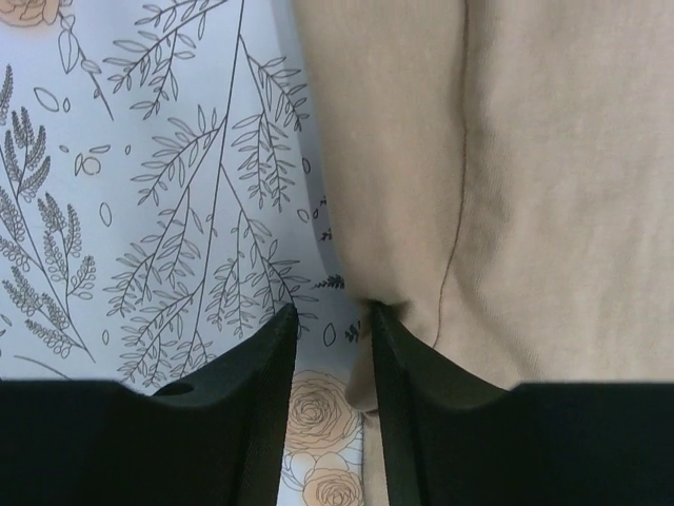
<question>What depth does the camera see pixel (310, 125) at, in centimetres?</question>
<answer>The depth is 13.5 cm.</answer>
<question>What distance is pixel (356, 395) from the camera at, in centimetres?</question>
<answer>15.5 cm.</answer>
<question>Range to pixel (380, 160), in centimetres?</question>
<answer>Depth: 12.4 cm.</answer>
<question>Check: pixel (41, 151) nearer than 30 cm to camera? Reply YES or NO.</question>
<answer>YES</answer>
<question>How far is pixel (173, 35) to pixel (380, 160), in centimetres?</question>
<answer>Close to 7.5 cm.</answer>
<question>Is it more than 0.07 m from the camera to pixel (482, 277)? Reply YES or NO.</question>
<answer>YES</answer>
